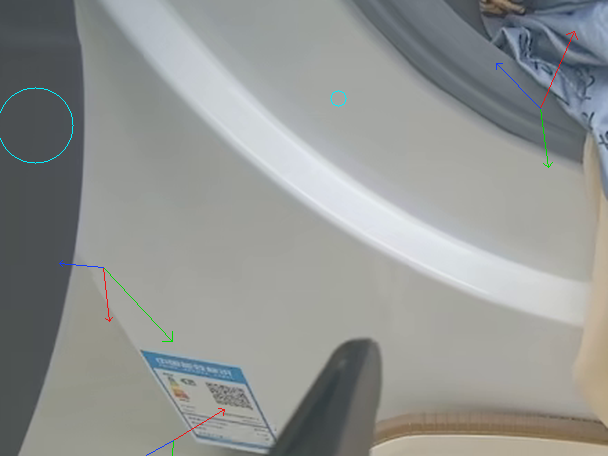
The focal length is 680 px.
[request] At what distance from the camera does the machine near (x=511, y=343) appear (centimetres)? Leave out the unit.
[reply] 31.6
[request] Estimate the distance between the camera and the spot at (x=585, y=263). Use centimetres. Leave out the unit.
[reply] 28.5
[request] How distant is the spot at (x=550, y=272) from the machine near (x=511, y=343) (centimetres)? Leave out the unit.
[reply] 4.4
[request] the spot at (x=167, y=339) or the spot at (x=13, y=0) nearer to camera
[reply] spot at (x=13, y=0)
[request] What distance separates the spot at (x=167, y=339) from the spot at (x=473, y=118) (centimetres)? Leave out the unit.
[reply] 23.9
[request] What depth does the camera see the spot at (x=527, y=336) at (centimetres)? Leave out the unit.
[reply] 30.8
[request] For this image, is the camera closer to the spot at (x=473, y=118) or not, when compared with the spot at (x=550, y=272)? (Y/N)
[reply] Y
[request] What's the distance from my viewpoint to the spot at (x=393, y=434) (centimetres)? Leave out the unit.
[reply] 38.6
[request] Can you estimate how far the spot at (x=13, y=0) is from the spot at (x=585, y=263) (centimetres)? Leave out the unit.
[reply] 22.9
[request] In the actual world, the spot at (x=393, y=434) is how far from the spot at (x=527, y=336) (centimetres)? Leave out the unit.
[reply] 11.5
